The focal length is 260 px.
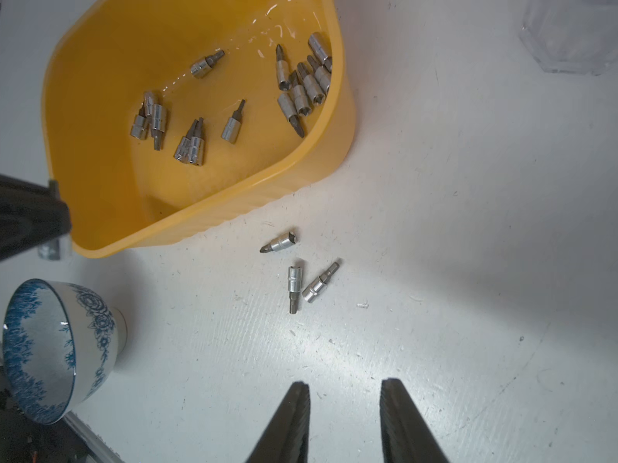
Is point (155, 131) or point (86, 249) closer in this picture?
point (86, 249)

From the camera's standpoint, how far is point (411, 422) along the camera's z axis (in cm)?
6.6

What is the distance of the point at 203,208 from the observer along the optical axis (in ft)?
0.495

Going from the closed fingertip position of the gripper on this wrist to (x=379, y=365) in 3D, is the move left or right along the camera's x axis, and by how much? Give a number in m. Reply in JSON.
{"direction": "right", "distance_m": 0.039}

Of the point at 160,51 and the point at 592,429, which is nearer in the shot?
the point at 592,429

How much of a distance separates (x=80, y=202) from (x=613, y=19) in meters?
0.360

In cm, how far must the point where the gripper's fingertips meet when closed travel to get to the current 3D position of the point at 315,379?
10.6

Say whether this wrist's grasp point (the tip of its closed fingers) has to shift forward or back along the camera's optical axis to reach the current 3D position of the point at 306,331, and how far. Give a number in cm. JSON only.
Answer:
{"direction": "forward", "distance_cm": 9.9}

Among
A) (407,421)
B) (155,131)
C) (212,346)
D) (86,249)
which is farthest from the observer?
(155,131)

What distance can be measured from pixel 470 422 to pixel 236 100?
0.273 m

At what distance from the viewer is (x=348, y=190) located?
7.31 inches

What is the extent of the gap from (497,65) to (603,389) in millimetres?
180

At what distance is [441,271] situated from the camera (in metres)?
0.161

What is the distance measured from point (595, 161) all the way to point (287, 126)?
0.189 metres

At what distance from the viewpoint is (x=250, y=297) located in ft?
0.693

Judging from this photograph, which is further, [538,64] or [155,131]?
[155,131]

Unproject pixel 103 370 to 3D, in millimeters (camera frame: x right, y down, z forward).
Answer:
(-173, 110, 223)

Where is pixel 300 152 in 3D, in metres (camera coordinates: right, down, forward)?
(-0.003, -0.036, 0.127)

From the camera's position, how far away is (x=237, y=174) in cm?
21.9

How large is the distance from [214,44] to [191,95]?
45 millimetres

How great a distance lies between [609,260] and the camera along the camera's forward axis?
131 mm

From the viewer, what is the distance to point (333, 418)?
18.1 cm

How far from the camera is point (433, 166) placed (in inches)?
6.53

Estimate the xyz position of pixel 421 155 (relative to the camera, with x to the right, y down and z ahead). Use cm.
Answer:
(7.4, -4.6, 16.9)

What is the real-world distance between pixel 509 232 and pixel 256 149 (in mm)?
184

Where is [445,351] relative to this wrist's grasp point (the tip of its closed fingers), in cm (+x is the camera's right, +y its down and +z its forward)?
(7.7, 1.7, 6.4)

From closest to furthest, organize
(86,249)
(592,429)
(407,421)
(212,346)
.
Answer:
(407,421) < (592,429) < (86,249) < (212,346)
